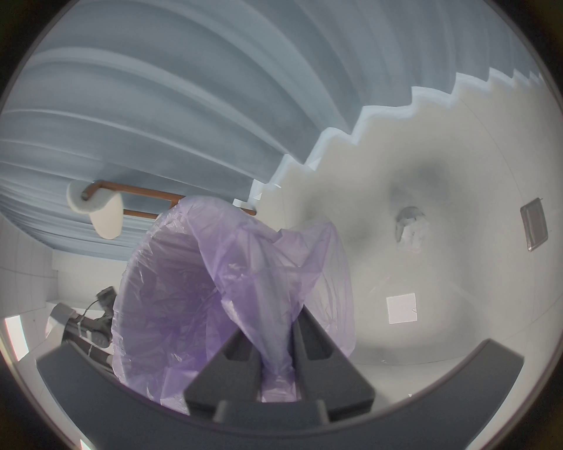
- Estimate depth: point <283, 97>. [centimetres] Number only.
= 36.9
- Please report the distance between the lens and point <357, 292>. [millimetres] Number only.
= 396
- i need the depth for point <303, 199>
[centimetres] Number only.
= 59.2
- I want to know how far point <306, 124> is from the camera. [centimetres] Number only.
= 46.9
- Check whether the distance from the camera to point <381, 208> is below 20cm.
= No
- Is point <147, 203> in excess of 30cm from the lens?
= Yes
